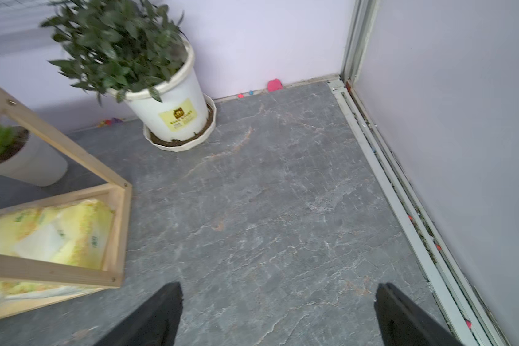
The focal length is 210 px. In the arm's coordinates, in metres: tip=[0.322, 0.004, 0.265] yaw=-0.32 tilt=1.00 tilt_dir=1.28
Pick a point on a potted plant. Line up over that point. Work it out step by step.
Potted plant: pixel (128, 49)
Spot straight below the gripper: (284, 306)
Offset right in the image ≈ -0.227 m
Offset up in the image ≈ 0.308 m
Image right, in the arm's axes = (cos(yaw), sin(yaw)) = (cos(-0.32), sin(-0.32)) = (0.949, -0.315)
Image up, in the arm's axes = (-sin(yaw), cos(yaw)) = (0.315, 0.949)
Move = offset right × image right + offset up × image up = -0.227 × (0.949, -0.315) + 0.308 × (0.315, 0.949) = (-0.118, 0.364) m
Goal = tip + move = (0.322, 0.004) + (-0.118, 0.364) = (0.204, 0.368) m
Length of the move = √((-0.118)² + 0.364²) = 0.383 m
Lined up before the move (within 0.02 m)? 0.383 ≥ 0.02, so no
